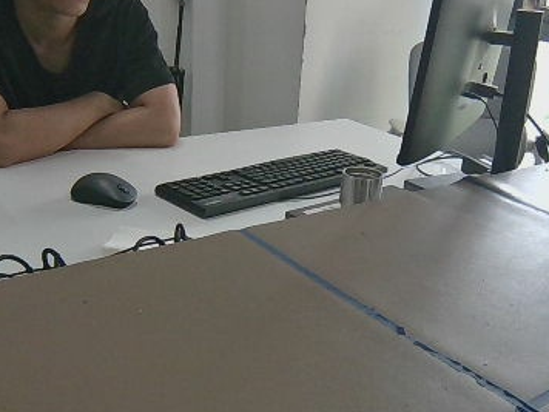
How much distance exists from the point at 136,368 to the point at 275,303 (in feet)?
0.519

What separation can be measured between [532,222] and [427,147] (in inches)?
7.87

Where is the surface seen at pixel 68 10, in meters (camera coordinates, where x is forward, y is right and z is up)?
(1.329, -0.363, 0.344)

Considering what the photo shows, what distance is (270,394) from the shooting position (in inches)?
20.81

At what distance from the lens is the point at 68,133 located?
1.359 m

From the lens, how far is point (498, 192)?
40.31 inches

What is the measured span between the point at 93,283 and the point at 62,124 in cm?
73.1

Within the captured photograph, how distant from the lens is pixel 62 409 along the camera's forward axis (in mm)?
499

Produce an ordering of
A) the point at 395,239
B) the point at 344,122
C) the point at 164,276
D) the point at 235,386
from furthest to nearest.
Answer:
the point at 344,122 → the point at 395,239 → the point at 164,276 → the point at 235,386

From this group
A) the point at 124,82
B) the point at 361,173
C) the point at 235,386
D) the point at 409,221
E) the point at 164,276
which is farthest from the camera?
the point at 124,82

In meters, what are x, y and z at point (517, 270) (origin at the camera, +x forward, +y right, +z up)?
(0.768, 0.265, -0.070)

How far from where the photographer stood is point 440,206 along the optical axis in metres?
0.951

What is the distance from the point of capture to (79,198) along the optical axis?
115.2 centimetres

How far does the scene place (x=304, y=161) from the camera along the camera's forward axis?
4.513 ft

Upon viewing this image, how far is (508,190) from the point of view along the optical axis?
103.4 centimetres

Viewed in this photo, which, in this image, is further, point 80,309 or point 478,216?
point 478,216

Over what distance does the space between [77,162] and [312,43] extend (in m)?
1.179

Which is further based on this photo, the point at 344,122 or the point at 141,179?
the point at 344,122

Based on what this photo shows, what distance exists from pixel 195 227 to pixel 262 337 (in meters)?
0.492

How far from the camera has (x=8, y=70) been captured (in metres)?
1.345

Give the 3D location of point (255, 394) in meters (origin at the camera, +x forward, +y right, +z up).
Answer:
(0.528, -0.015, -0.140)

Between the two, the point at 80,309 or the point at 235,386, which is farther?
the point at 80,309

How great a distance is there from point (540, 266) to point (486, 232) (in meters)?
0.101
